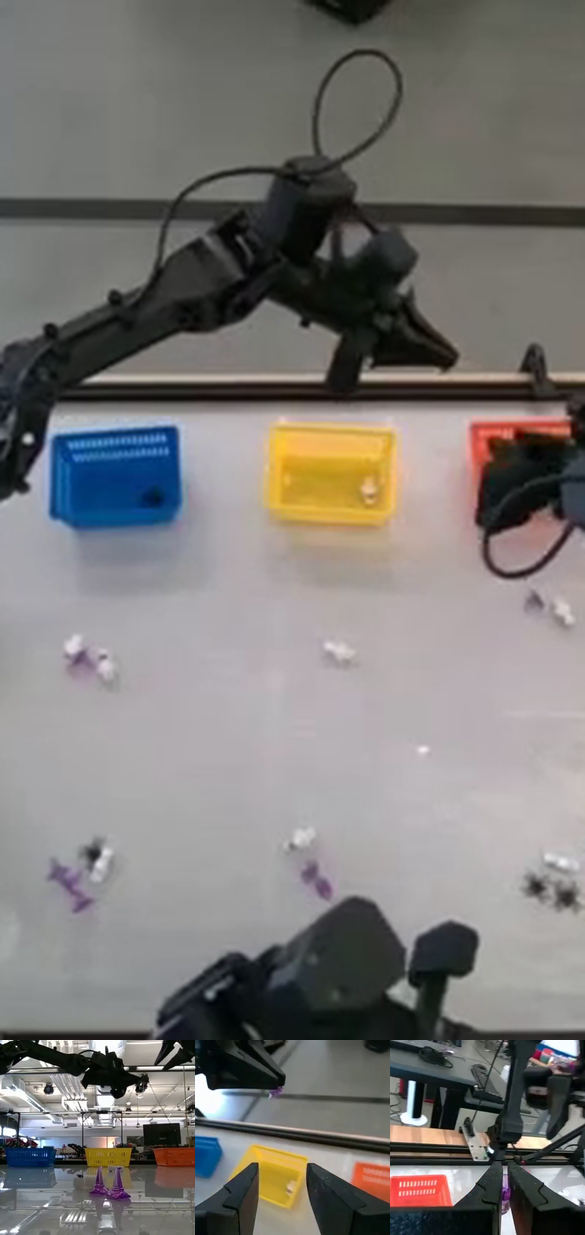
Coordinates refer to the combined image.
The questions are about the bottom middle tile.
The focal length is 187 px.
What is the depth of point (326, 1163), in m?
0.428
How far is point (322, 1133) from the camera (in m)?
0.476
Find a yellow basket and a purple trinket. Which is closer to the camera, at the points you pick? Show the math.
Yellow basket: at (271, 1176), depth ≈ 44.9 cm
Purple trinket: at (275, 1092), depth ≈ 18.1 cm
Depths: 18.1 < 44.9
Answer: purple trinket
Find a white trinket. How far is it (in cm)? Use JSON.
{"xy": [288, 1187], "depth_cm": 40.7}
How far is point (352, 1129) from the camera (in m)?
1.484
